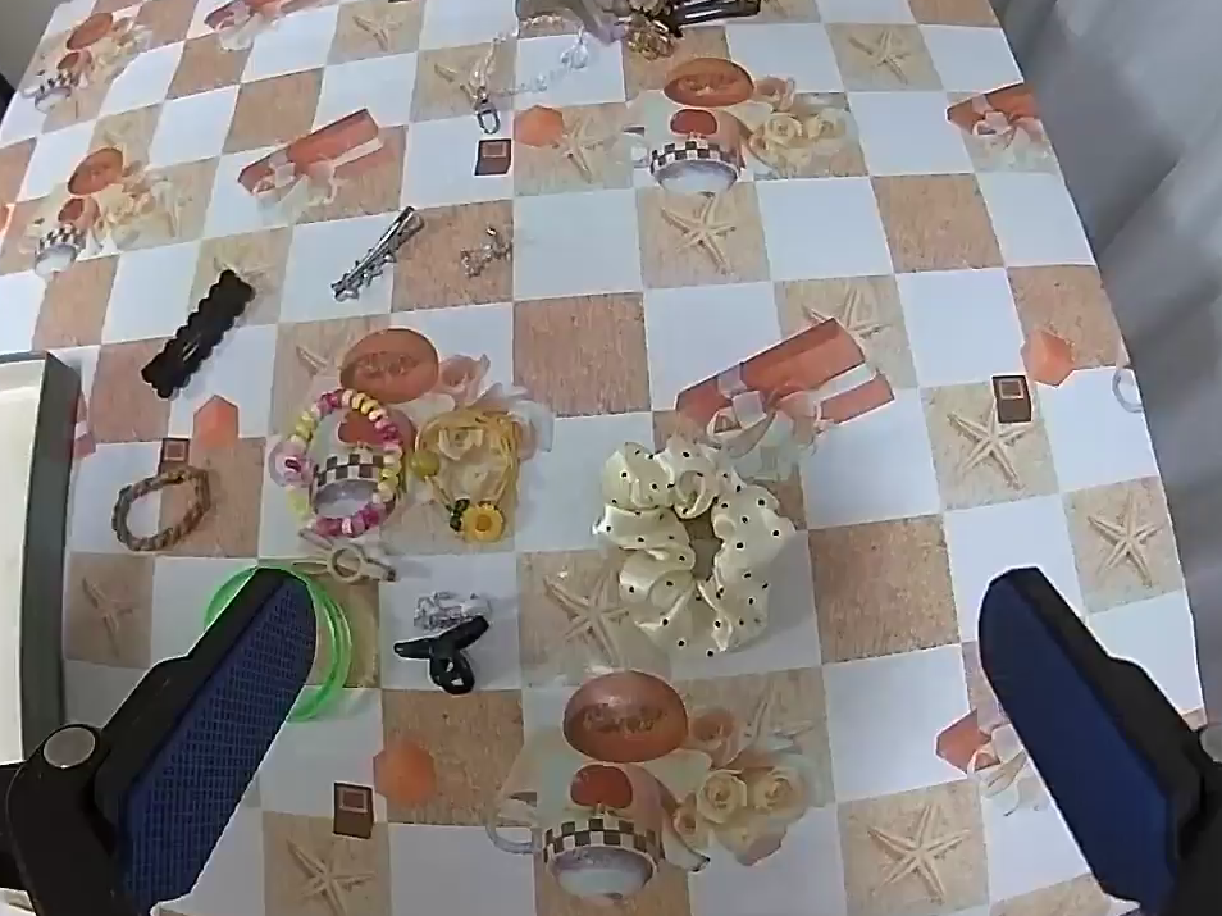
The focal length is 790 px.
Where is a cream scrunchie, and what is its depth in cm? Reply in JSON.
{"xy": [711, 614], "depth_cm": 32.1}
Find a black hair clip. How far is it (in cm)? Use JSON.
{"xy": [219, 308], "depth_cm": 39.7}
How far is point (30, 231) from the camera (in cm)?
43.6
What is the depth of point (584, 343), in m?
0.39
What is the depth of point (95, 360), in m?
0.39
